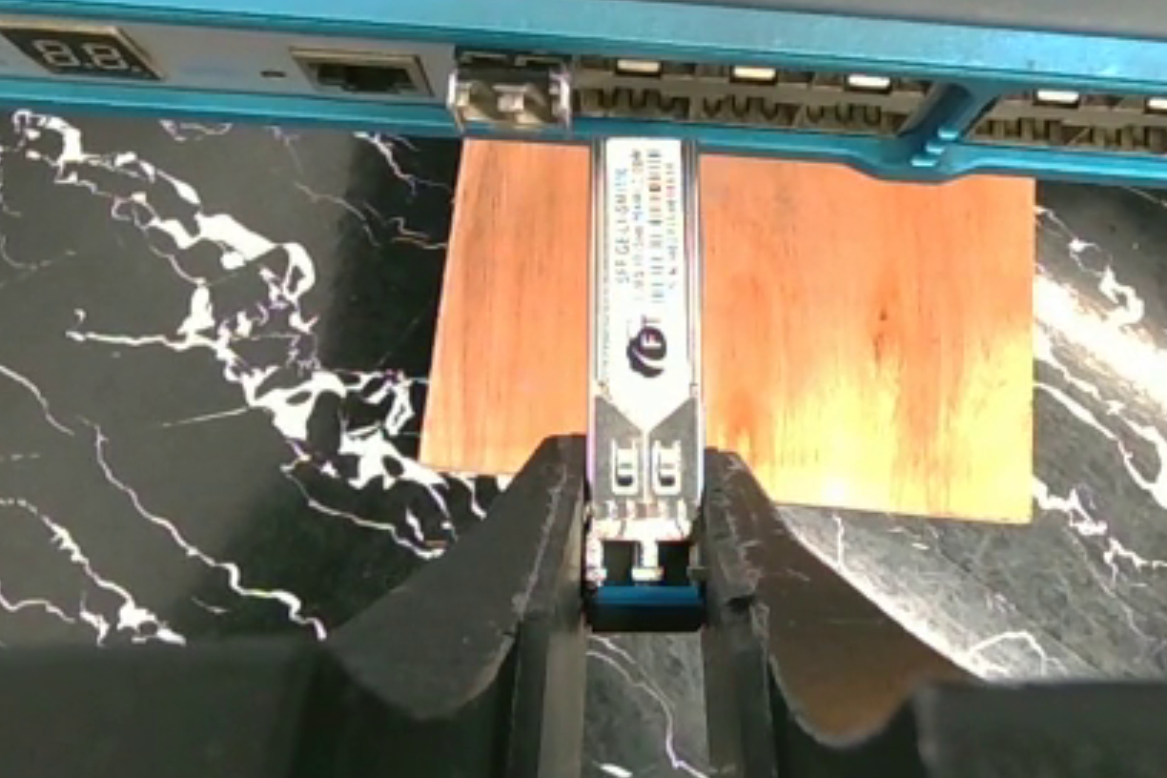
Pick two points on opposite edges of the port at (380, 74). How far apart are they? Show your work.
Physical span ≈ 1.6 cm
Edges: (303, 71), (423, 77)
Apparent span = √((423 − 303)² + (77 − 71)²) = 120 px
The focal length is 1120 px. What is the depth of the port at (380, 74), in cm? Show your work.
Depth = focal length × physical span ÷ apparent span = 1120 × 1.6 ÷ 120 = 14.9 cm
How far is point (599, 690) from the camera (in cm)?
39.3
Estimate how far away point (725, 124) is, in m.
0.154
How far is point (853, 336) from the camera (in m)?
0.415
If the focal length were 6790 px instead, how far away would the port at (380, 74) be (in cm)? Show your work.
Depth = focal length × physical span ÷ apparent span = 6790 × 1.6 ÷ 120 = 90.5 cm
